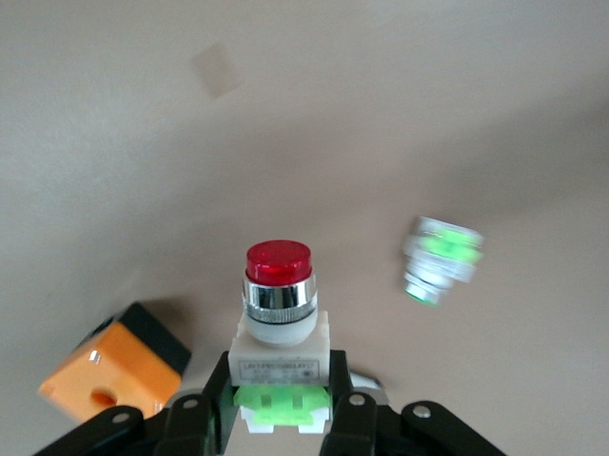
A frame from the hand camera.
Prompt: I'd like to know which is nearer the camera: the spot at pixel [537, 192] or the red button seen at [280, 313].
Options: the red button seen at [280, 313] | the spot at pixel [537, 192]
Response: the red button seen at [280, 313]

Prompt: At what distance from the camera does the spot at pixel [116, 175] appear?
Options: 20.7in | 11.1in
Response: 11.1in

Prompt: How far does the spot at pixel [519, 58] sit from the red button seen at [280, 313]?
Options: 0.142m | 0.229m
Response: 0.229m

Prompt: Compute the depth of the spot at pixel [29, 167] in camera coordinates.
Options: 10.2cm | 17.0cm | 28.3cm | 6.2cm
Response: 28.3cm

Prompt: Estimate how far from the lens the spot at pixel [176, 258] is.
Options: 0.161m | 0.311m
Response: 0.311m

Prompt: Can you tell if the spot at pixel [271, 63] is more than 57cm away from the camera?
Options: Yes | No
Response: No

